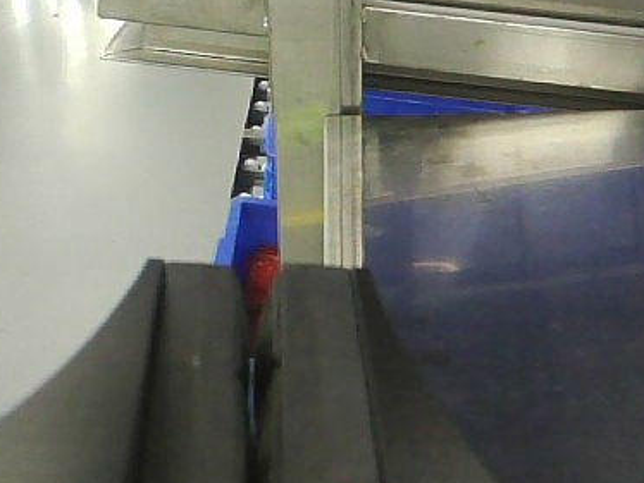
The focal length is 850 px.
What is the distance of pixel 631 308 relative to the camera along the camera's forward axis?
373 millimetres

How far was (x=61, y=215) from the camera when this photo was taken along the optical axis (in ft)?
7.172

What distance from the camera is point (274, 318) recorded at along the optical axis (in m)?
0.102

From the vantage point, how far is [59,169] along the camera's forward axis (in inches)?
95.88

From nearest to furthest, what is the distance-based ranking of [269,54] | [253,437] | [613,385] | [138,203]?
[253,437] < [613,385] < [269,54] < [138,203]

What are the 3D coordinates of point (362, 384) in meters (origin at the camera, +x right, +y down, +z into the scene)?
(0.004, 0.015, 0.092)

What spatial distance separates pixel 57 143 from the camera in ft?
8.567

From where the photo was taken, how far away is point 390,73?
1.965 ft

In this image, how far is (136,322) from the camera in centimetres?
10.0

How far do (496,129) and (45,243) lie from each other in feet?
5.526

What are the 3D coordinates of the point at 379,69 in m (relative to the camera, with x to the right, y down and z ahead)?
(0.041, -0.121, 0.599)

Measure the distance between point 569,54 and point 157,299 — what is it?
545 mm

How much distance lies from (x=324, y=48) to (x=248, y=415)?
0.505 m

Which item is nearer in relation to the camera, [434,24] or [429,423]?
[429,423]

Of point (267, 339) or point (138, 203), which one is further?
point (138, 203)

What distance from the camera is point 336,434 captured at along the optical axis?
0.085m

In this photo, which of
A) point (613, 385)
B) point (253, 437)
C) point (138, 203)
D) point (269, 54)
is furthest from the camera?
point (138, 203)

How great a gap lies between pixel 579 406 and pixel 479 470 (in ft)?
0.894

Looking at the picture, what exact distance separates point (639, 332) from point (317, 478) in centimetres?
31.2

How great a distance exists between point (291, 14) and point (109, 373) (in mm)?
498

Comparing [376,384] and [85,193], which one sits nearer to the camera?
[376,384]

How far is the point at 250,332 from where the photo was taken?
104mm

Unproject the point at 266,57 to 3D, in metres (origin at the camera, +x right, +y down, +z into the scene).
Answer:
(-0.039, -0.132, 0.602)
